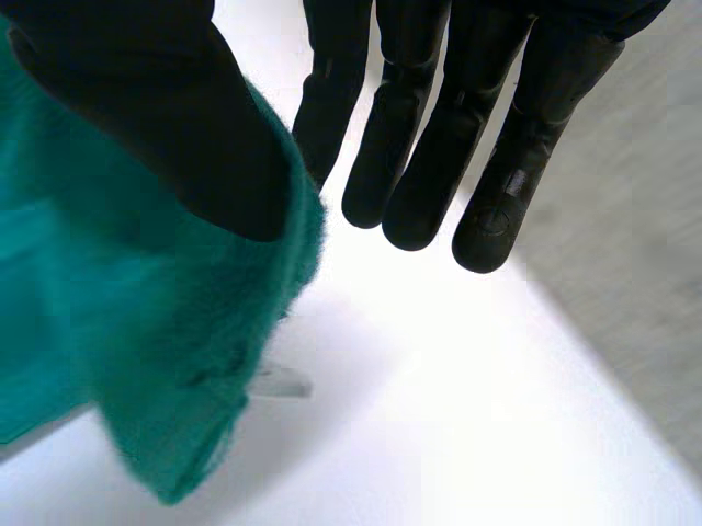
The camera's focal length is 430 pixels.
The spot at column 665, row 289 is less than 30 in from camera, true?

Yes

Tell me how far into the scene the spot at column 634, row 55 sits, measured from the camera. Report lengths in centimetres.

About 52.8 cm

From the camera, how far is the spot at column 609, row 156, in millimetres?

About 562 mm

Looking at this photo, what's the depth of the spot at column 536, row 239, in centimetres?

About 63.5 cm

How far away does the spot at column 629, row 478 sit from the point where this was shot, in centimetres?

About 51.5 cm

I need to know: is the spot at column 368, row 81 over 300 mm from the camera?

Yes

